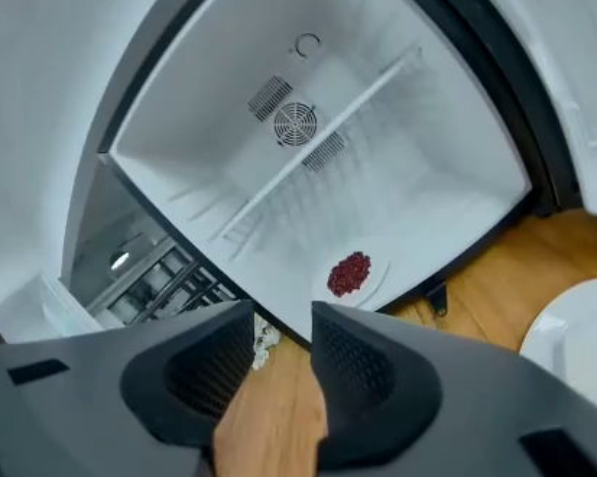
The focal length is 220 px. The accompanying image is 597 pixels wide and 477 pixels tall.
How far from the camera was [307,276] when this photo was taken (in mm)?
436

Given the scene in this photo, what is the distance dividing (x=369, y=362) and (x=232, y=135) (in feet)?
1.422

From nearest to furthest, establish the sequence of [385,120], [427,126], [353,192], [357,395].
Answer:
1. [357,395]
2. [427,126]
3. [385,120]
4. [353,192]

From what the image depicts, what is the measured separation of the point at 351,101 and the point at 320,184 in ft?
0.558

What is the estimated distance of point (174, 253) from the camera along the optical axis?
508.3cm

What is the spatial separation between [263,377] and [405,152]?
1.756ft

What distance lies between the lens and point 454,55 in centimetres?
14.4

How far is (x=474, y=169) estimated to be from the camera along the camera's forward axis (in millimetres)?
278

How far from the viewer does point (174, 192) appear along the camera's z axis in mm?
282

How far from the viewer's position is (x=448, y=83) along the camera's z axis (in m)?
0.185

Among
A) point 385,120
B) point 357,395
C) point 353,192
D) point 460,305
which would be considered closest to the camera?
point 357,395

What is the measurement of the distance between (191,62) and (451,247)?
1.323 ft

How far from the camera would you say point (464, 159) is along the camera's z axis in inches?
11.31

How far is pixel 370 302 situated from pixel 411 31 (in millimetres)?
338

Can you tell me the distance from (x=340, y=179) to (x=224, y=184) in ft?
0.756

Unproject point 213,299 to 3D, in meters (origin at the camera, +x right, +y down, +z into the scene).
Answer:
(-0.641, 0.485, 1.604)

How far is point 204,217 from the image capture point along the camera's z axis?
307 millimetres

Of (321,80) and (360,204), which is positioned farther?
(360,204)

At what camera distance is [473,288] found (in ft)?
0.817

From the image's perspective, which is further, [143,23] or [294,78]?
[143,23]

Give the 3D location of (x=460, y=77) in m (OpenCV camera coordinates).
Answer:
(0.175, -0.157, 0.162)

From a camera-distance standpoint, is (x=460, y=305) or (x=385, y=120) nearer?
(x=460, y=305)

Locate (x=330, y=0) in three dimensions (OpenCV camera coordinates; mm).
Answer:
(53, -319, 193)
